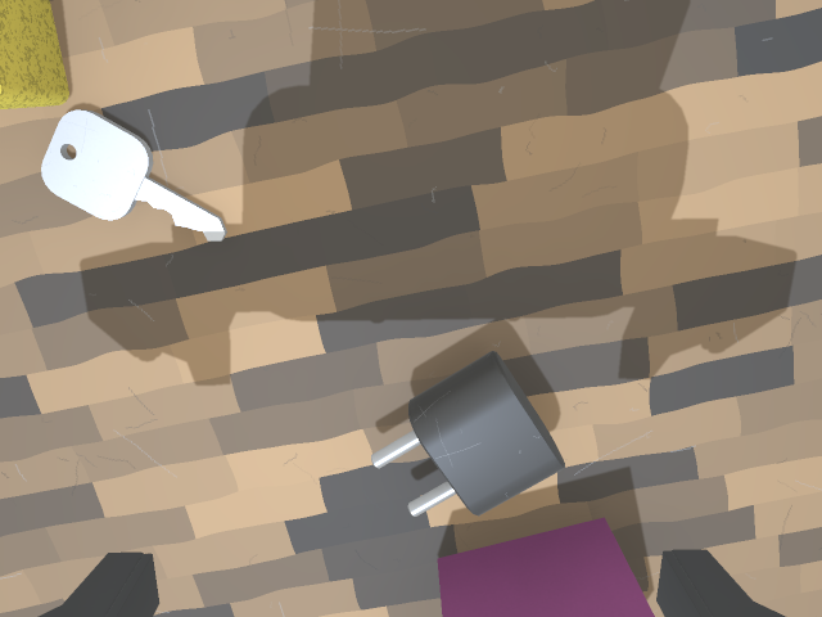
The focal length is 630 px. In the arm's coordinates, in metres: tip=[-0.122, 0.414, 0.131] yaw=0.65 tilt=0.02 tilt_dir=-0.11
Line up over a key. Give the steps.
Key: at (114, 174)
Spot straight below the gripper: (405, 440)
Offset right in the image ≈ -0.073 m
Offset up in the image ≈ 0.078 m
Image right, in the arm's axes = (cos(yaw), sin(yaw)) = (cos(0.65), sin(0.65)) = (0.796, 0.605)
Image up, in the arm's axes = (-sin(yaw), cos(yaw)) = (-0.605, 0.796)
Move = offset right × image right + offset up × image up = -0.073 × (0.796, 0.605) + 0.078 × (-0.605, 0.796) = (-0.105, 0.018) m
Target = tip + move = (-0.122, 0.414) + (-0.105, 0.018) = (-0.227, 0.432) m
Length of the move = √((-0.105)² + 0.018²) = 0.107 m
Lined up already (within 0.02 m)? 0.107 ≥ 0.02, so no
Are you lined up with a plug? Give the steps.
Plug: at (477, 437)
Spot straight below the gripper: (405, 440)
Offset right in the image ≈ 0.019 m
Offset up in the image ≈ 0.013 m
Image right, in the arm's axes = (cos(yaw), sin(yaw)) = (cos(0.65), sin(0.65)) = (0.796, 0.605)
Image up, in the arm's axes = (-sin(yaw), cos(yaw)) = (-0.605, 0.796)
Move = offset right × image right + offset up × image up = 0.019 × (0.796, 0.605) + 0.013 × (-0.605, 0.796) = (0.007, 0.022) m
Target = tip + move = (-0.122, 0.414) + (0.007, 0.022) = (-0.115, 0.436) m
Length of the move = √(0.007² + 0.022²) = 0.023 m
Lined up (within 0.02 m)? 0.023 ≥ 0.02, so no
